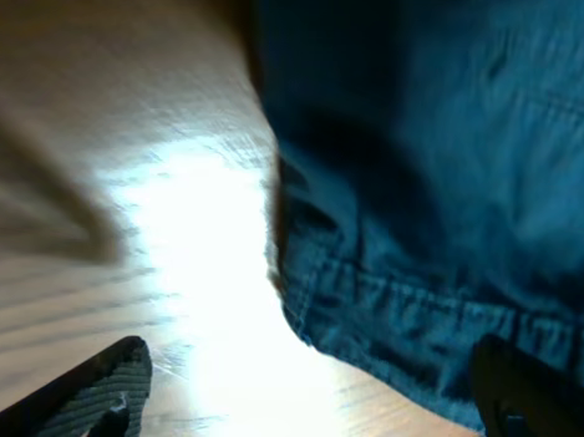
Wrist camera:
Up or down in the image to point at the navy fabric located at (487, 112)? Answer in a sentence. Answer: I'd say up.
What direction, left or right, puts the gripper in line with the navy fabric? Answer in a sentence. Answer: It's right for the navy fabric.
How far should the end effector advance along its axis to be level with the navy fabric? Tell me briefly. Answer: 4.2 centimeters from the fingertips.
